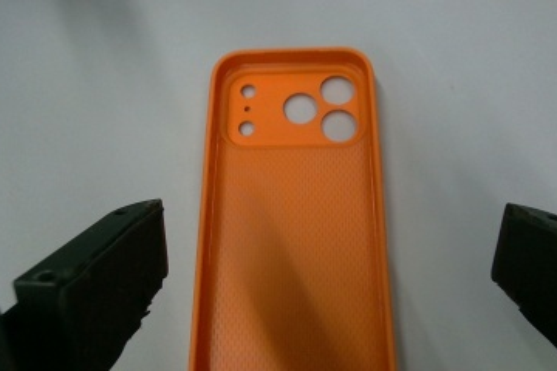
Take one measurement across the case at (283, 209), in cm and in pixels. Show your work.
Actual size ≈ 7.8 cm
Edges: (200, 209), (382, 209)
Apparent size = 382 − 200 = 182 px
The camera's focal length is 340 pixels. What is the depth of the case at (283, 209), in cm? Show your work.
Depth = focal length × actual size ÷ apparent size = 340 × 7.8 ÷ 182 = 14.6 cm
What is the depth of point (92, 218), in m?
0.152
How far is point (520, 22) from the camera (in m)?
0.179
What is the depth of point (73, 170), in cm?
16.0
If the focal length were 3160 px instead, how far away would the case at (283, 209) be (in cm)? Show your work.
Depth = focal length × actual size ÷ apparent size = 3160 × 7.8 ÷ 182 = 135.4 cm
